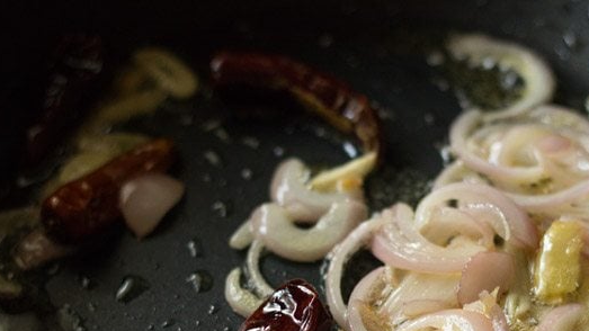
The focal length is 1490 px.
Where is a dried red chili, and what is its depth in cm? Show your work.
Pixel: (303, 90)
Edges: (217, 54), (380, 126)
Span in pixels = √((380 - 217)² + (126 - 54)²) = 178 px
Physical span ≈ 4.9 cm
Distance = focal length · physical span / span in pixels = 1490 · 4.9 / 178 = 41.0 cm
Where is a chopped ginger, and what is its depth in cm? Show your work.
Pixel: (559, 262)
Edges: (551, 303), (567, 221)
Span in pixels = √((567 - 551)² + (303 - 221)²) = 84 px
Physical span ≈ 2.1 cm
Distance = focal length · physical span / span in pixels = 1490 · 2.1 / 84 = 37.2 cm
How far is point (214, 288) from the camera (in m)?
0.377
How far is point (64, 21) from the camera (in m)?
0.425
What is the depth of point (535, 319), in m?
0.361
